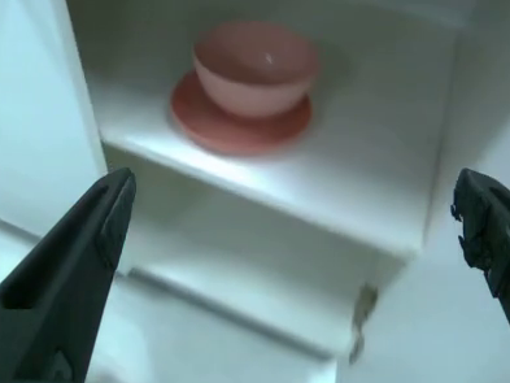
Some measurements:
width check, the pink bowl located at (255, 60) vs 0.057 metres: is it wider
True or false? True
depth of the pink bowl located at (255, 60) ~0.510 metres
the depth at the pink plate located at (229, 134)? ~0.461 metres
